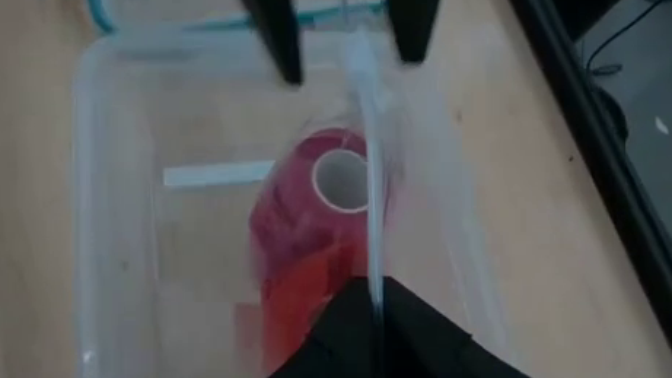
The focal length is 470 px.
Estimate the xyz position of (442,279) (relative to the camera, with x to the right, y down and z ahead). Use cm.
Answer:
(6.6, 5.7, 29.5)

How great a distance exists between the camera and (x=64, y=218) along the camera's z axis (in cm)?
25.3

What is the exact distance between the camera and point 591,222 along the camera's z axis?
343 mm

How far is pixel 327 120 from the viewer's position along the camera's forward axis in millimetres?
319

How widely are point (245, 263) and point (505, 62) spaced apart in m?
0.26

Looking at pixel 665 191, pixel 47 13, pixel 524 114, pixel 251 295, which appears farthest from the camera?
pixel 665 191

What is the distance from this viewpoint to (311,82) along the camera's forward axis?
32.6cm

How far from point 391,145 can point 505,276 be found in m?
0.11

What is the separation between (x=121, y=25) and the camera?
303 mm

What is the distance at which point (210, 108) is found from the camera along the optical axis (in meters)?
0.30

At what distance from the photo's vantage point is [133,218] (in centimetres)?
26.2

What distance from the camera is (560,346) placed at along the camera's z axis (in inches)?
11.69

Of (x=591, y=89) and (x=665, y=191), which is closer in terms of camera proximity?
(x=591, y=89)

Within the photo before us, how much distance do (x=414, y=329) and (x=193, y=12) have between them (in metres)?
0.30

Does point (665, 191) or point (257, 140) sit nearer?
point (257, 140)

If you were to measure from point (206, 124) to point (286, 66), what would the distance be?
6.88 inches

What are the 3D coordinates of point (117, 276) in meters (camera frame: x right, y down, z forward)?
(-0.117, 0.047, 0.248)
